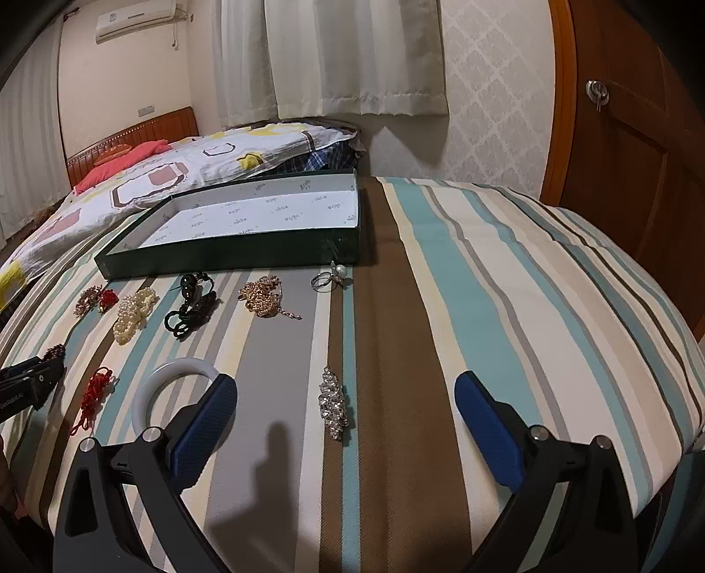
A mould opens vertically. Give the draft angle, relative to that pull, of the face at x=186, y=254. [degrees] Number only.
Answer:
3
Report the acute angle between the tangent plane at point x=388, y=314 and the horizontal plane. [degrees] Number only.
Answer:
0
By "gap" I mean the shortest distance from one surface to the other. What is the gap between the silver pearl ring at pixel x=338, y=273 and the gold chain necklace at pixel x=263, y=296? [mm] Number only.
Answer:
24
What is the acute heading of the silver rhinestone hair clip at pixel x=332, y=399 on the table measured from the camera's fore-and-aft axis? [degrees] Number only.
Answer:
6
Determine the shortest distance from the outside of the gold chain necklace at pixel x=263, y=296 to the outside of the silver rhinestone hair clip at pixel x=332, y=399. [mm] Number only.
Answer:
57
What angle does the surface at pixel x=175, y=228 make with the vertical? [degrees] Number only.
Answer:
89
